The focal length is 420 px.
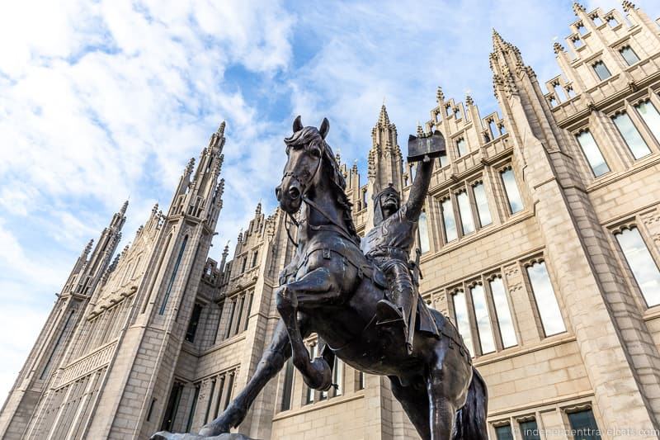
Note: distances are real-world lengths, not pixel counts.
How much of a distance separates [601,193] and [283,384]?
12.7 metres

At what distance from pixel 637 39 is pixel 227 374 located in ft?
68.5

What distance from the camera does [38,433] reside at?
21469 millimetres

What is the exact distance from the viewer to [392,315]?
3334 millimetres

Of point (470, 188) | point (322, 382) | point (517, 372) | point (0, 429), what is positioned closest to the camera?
point (322, 382)

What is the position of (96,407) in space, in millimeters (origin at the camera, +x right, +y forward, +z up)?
(-9232, 16766, -7418)

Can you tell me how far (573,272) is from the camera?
10.1 meters

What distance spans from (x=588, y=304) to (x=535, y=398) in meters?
2.58

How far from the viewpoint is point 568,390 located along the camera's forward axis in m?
9.69

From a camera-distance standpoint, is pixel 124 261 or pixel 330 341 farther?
pixel 124 261

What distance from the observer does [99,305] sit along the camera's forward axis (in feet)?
88.5

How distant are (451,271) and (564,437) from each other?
19.1 ft

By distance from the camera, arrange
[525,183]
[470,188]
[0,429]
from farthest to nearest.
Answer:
1. [0,429]
2. [470,188]
3. [525,183]

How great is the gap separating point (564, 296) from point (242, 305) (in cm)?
1606

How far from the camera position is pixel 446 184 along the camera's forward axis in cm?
1659

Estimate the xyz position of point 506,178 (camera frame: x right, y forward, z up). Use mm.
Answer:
(6336, 15227, 1484)

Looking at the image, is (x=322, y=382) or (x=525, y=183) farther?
(x=525, y=183)

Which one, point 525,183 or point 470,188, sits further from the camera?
point 470,188

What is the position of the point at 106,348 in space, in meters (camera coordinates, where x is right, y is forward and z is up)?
(-11.03, 20.84, -6.34)

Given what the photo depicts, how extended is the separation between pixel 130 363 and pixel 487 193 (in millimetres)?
15786

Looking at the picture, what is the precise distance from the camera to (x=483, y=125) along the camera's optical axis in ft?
57.8

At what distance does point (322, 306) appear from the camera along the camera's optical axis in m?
3.32

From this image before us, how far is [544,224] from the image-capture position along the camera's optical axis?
11.5 meters
